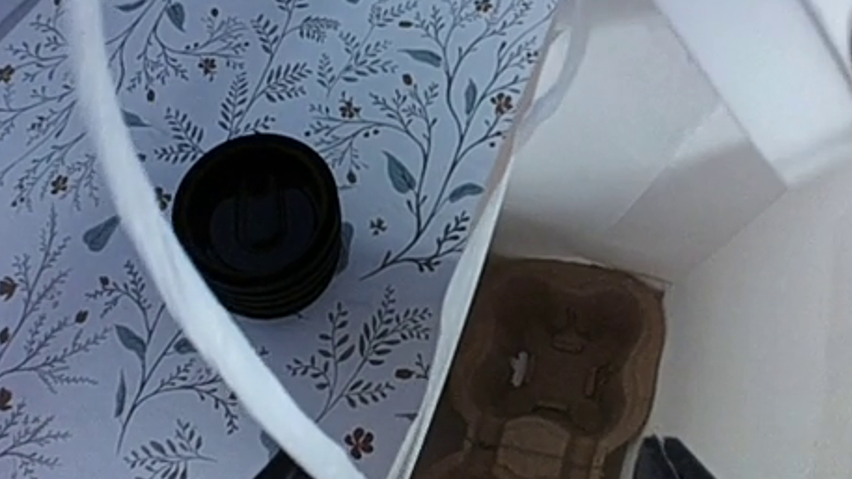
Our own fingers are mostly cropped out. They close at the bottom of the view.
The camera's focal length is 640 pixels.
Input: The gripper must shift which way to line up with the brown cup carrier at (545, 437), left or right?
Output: right
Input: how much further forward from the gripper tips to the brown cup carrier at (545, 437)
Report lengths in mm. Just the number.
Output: 137
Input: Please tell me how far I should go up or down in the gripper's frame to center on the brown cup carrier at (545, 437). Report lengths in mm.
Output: down: 164
